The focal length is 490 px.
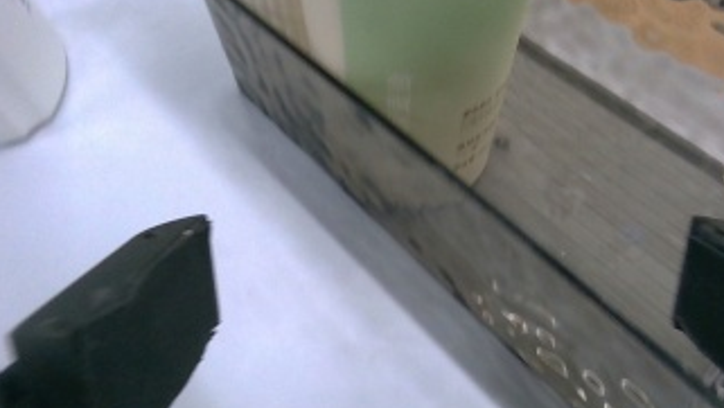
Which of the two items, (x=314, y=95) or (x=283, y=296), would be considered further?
(x=283, y=296)

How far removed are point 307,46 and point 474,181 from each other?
0.104 metres

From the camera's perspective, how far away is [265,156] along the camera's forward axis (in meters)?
0.249

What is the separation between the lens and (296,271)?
21.4 cm

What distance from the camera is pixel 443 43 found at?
0.144 m

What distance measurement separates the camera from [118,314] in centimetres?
6.5

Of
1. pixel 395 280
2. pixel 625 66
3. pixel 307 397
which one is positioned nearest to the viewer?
pixel 307 397

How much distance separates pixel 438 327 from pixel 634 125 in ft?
0.497

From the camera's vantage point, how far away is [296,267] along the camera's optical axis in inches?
8.49

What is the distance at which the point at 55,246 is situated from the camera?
23.0cm

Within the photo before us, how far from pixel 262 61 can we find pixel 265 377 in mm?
129

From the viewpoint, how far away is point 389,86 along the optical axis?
15.8 cm

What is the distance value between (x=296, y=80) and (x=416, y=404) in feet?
0.433

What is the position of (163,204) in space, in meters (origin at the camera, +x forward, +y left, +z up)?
(0.238, 0.093, 0.000)

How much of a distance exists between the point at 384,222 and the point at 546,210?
76mm

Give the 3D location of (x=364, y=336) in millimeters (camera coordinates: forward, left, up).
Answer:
(197, -1, -53)

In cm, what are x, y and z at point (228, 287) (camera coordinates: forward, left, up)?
(21.3, 5.6, -3.5)

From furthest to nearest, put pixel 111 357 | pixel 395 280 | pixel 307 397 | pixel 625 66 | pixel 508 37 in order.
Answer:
pixel 625 66 > pixel 395 280 > pixel 307 397 > pixel 508 37 > pixel 111 357

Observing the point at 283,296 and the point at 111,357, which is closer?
the point at 111,357

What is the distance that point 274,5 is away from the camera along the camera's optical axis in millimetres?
191

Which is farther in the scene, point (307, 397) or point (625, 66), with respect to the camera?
point (625, 66)

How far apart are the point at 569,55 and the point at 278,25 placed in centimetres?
16.8

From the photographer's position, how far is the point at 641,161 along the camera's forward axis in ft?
0.763
